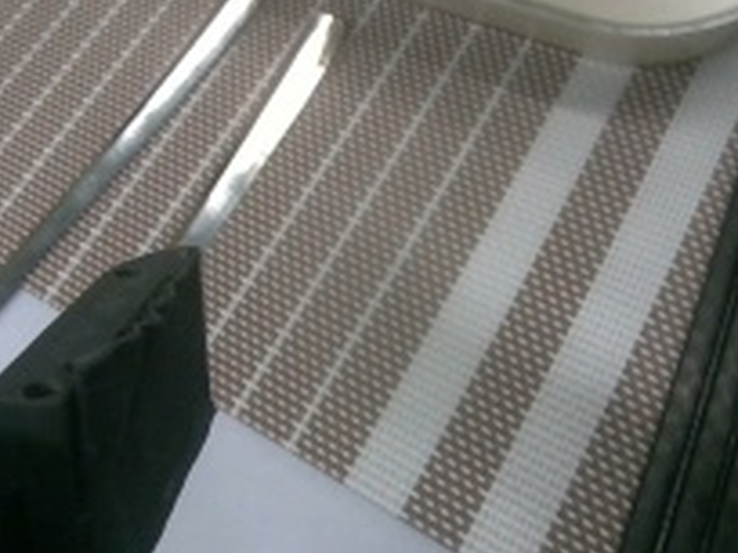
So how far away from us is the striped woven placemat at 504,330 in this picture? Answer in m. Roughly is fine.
0.14 meters.
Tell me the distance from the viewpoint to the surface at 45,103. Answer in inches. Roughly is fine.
8 inches.
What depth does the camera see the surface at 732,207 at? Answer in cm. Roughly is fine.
14 centimeters.
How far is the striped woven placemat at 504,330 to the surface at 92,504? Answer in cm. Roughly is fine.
9 centimeters.
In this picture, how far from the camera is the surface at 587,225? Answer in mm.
147 millimeters.
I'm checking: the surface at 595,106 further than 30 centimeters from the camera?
No.
